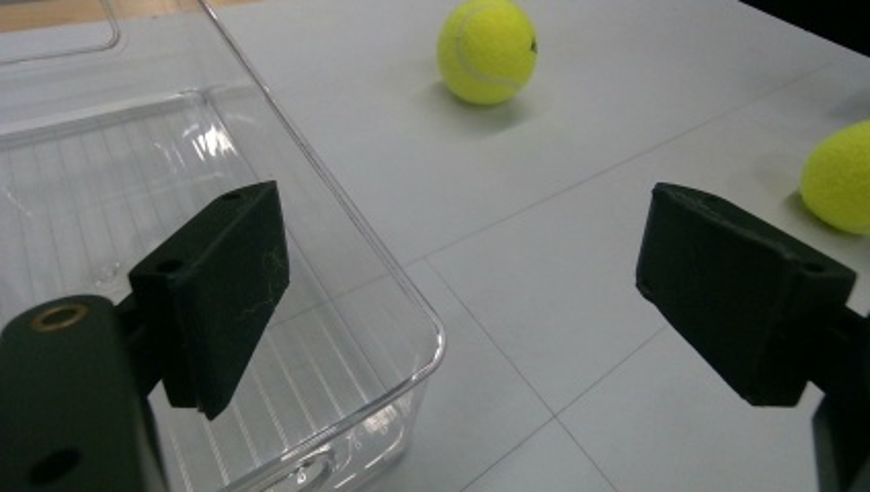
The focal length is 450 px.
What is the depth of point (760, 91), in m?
0.385
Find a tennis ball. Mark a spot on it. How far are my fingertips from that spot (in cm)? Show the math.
Where the fingertips would meet: at (454, 226), depth ≈ 10.8 cm
Tennis ball: at (487, 46), depth ≈ 26.6 cm
Forward = object depth − fingertip depth = 26.6 − 10.8 = 15.8 cm
Right of the fingertips ≈ 2.7 cm
Down from the fingertips ≈ -11.5 cm
Total distance = √(forward² + right² + down²) = √(15.8² + 2.7² + (-11.5)²) = 19.7 cm
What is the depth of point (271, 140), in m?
0.259
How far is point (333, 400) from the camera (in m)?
0.167
